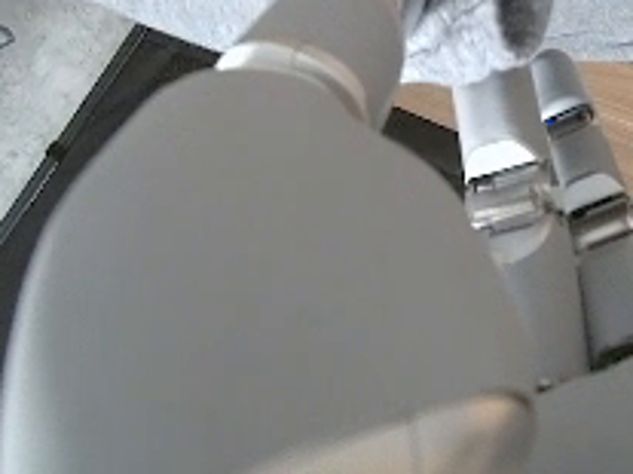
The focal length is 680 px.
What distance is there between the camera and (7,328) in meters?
1.07

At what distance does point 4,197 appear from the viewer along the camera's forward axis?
4.061 ft

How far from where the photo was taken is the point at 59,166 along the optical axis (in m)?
1.15

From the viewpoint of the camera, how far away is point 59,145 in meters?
1.16
